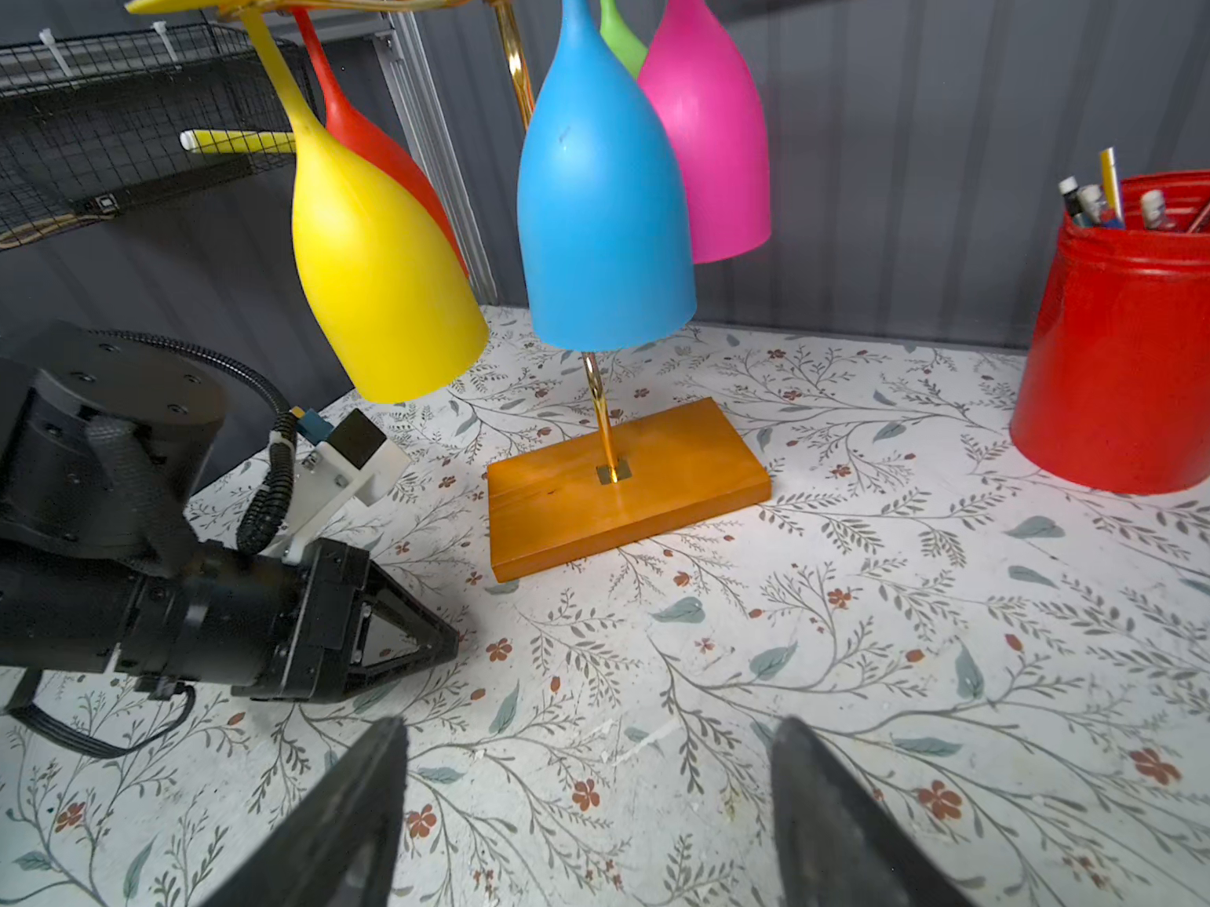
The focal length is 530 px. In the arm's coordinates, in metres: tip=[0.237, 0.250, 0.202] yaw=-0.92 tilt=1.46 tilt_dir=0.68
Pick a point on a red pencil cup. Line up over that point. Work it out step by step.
Red pencil cup: pixel (1168, 320)
Where the gripper would land: below the picture
Error right in the picture ≈ 0.302 m
Error up in the picture ≈ 0.214 m
Picture right, in the arm's axes = (cos(yaw), sin(yaw)) = (cos(-0.92), sin(-0.92)) = (0.606, -0.796)
Picture up, in the arm's axes = (-sin(yaw), cos(yaw)) = (0.796, 0.606)
Move = error right × picture right + error up × picture up = 0.302 × (0.606, -0.796) + 0.214 × (0.796, 0.606) = (0.353, -0.111) m
Goal = tip + move = (0.237, 0.250) + (0.353, -0.111) = (0.590, 0.139) m
Distance to move = √(0.353² + (-0.111)²) = 0.370 m
Lined up to begin with (within 0.02 m)? 0.370 ≥ 0.02, so no
